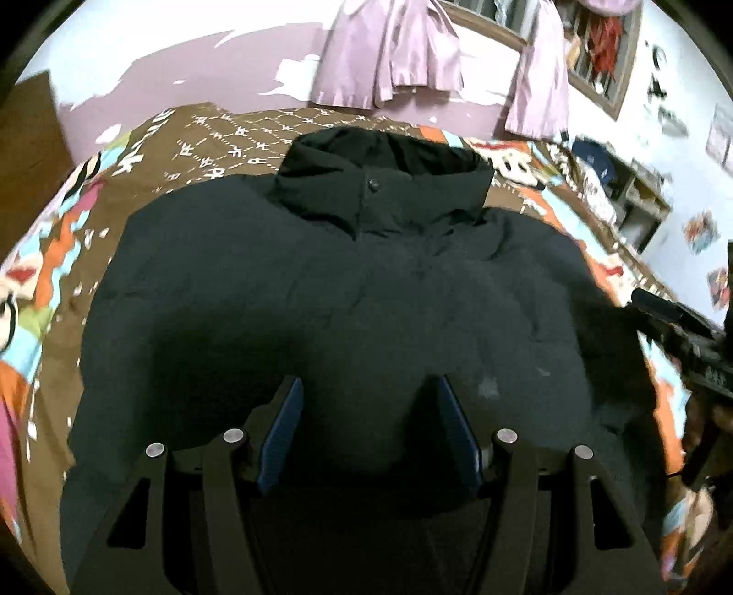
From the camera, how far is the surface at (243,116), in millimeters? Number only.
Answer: 557
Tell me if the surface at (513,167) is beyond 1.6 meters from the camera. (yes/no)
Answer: No.
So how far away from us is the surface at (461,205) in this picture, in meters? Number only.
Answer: 0.286
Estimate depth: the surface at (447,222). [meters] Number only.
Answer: 0.294
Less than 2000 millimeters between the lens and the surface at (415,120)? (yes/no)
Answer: Yes.
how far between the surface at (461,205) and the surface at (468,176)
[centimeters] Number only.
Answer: 3.5
